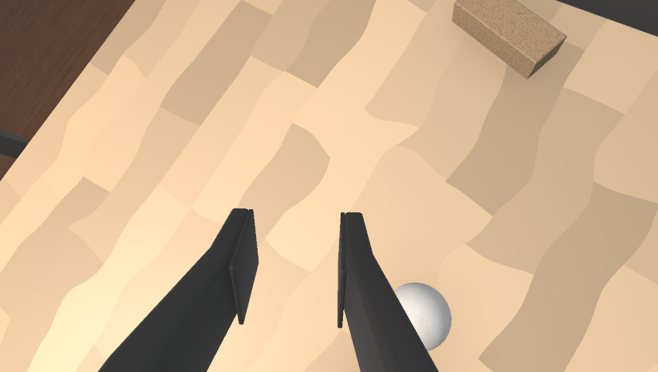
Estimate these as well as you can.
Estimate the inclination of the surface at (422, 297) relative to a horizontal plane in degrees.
around 39°
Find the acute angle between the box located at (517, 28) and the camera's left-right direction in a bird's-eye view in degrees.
around 50°
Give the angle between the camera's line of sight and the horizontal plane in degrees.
around 71°
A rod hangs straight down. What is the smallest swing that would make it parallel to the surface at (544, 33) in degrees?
around 90°
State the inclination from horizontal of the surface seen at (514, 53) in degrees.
around 89°
